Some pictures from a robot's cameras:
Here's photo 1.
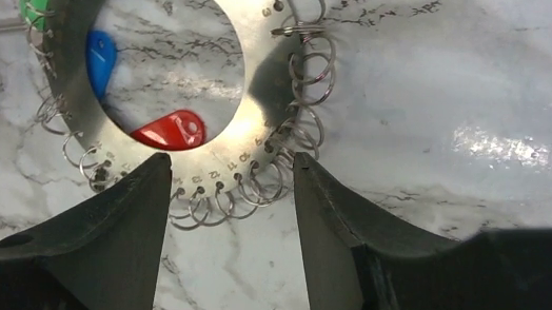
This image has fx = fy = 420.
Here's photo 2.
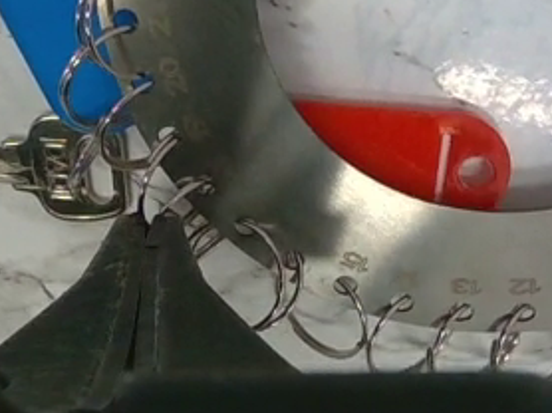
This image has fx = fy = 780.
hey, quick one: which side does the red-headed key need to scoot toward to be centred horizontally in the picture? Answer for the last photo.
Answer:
left
